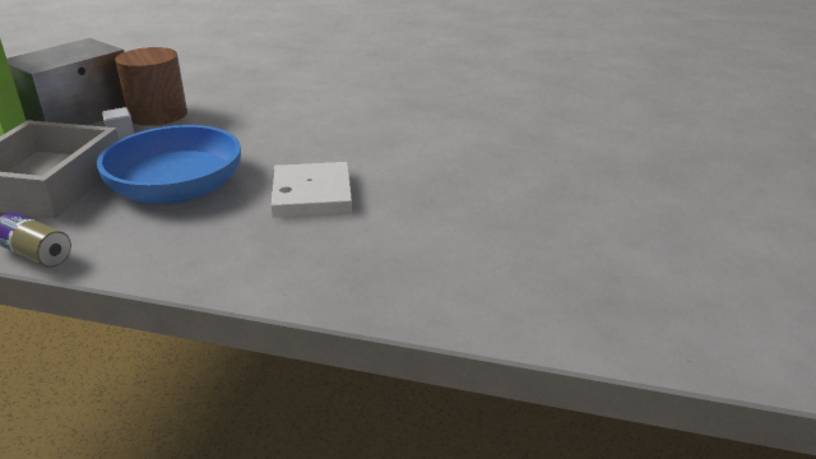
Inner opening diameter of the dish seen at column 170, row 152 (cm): 10.6cm
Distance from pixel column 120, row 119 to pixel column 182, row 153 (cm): 8.1cm
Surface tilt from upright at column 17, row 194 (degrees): 0 deg
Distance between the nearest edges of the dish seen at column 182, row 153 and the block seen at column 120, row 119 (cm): 5.0cm
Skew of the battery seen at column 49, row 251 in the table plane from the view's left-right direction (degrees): 30 deg
